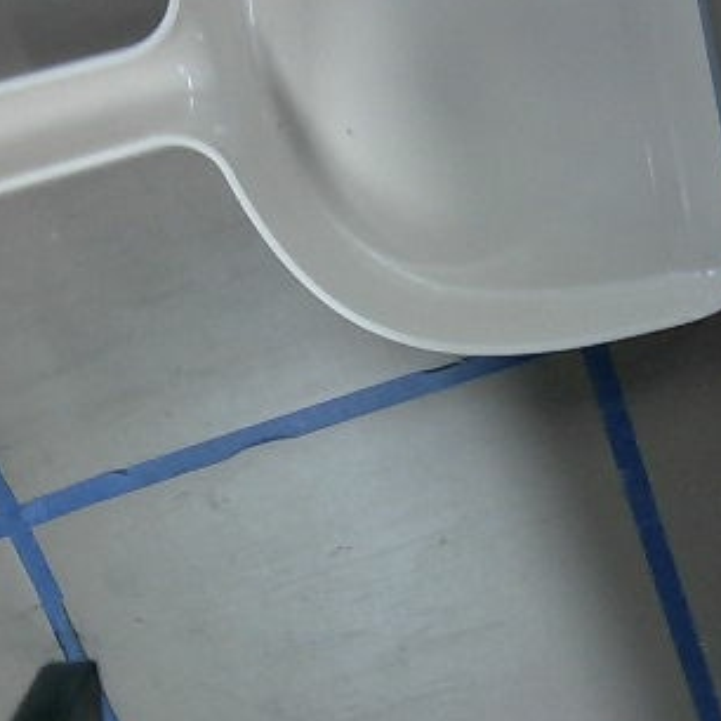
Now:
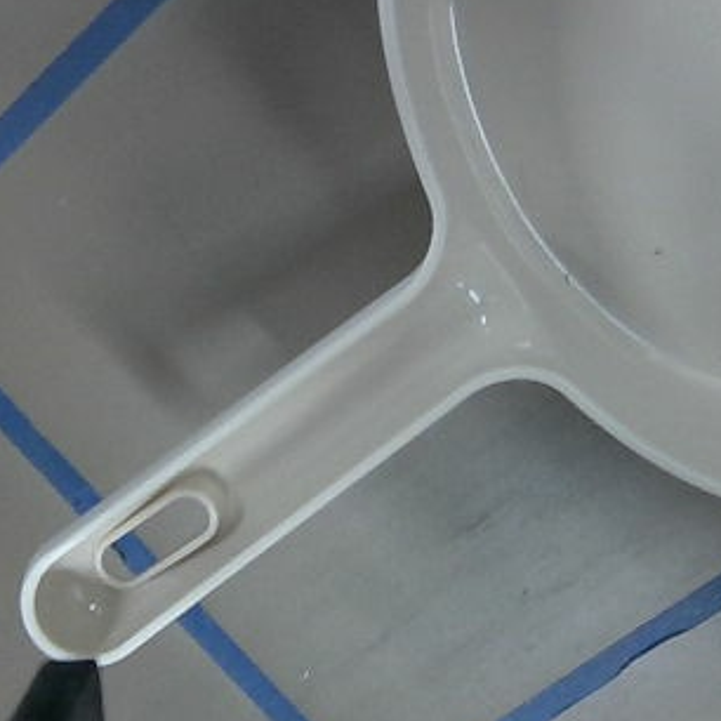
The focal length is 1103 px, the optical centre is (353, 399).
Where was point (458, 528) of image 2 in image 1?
[144, 298]
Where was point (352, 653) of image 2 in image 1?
[29, 374]
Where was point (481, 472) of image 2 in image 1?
[176, 258]
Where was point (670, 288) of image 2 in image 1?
[356, 161]
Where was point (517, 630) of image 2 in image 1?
[164, 396]
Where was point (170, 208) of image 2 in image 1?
out of view
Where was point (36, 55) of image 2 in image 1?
out of view
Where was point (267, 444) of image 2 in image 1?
out of view
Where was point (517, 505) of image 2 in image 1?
[195, 294]
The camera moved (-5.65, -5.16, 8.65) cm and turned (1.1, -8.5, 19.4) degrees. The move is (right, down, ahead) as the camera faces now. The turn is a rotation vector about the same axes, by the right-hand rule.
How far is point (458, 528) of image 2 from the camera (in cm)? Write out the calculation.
In image 1: (144, 298)
Lens distortion: small
With the camera's turn undone = (144, 298) rotated by (-1.1, 8.5, -19.4) degrees = (290, 367)
Disparity in x = 290 - 458 = -168 px
Pixels from centre = 290 - 353 = -63 px
Depth = (focal length * move right - pixels from centre * move ahead) / disparity = (1103 * (-5.65) - (-63) * 8.65) / (-168) = (-6231.95 - (-544.95)) / (-168) = -5687 / (-168) = 33.9 cm
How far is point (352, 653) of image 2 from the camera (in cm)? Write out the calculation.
In image 1: (29, 374)
Lens distortion: small
With the camera's turn undone = (29, 374) rotated by (-1.1, 8.5, -19.4) degrees = (211, 474)
Disparity in y = 474 - 653 = -179 px
Pixels from centre = 474 - 399 = 75 px
Depth = (focal length * move down - pixels from centre * move ahead) / disparity = (1103 * (-5.16) - 75 * 8.65) / (-179) = (-5691.48 - 648.75) / (-179) = -6340.23 / (-179) = 35.4 cm
